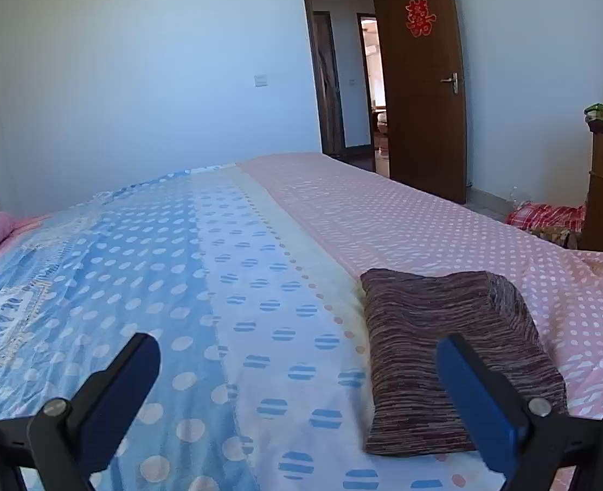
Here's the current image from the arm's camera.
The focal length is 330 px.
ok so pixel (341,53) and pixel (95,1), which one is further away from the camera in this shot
Looks like pixel (341,53).
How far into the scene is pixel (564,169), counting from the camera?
I'd say 151 cm.
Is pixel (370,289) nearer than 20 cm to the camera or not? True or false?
False
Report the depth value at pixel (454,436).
The camera is 23 cm from pixel (454,436).
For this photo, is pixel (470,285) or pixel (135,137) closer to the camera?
The nearer one is pixel (470,285).
